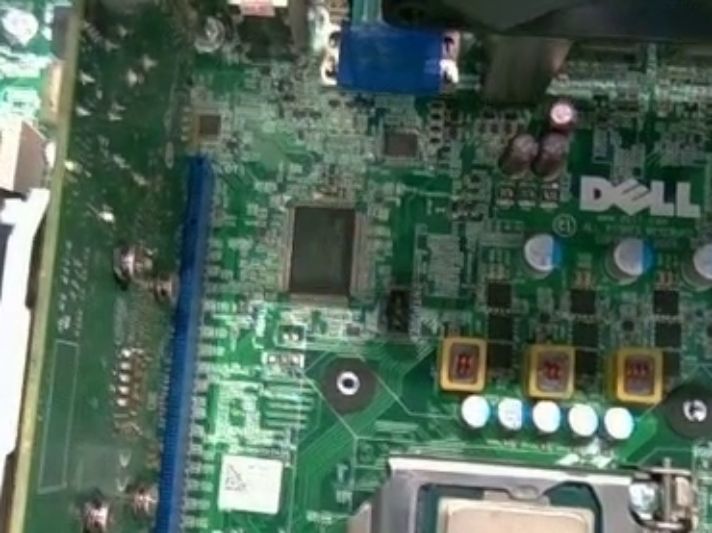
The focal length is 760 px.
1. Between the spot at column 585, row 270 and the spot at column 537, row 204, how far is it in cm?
approximately 1.8 centimeters
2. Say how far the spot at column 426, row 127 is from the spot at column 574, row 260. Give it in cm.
approximately 4.5 centimeters
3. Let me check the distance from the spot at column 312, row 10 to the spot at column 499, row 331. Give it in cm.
approximately 8.4 centimeters
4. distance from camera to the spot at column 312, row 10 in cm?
approximately 17.9 centimeters
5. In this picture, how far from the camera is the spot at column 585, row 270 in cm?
approximately 17.0 centimeters
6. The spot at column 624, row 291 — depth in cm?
approximately 17.0 centimeters
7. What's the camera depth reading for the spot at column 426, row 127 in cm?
approximately 17.7 centimeters
